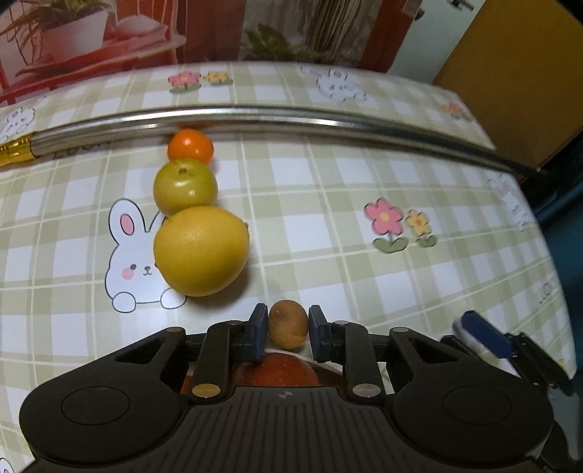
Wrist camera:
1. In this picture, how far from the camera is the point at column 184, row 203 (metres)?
The camera is 0.158 m from the point at column 184, row 203.
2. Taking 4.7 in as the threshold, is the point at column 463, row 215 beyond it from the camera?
Yes.
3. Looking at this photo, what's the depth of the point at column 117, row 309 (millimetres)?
The point at column 117, row 309 sits about 149 mm away.
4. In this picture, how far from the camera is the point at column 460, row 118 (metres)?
0.368 m or so.
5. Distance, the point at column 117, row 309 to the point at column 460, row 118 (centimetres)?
Roughly 54.2 cm in a straight line.
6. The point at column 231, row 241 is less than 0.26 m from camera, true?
Yes.
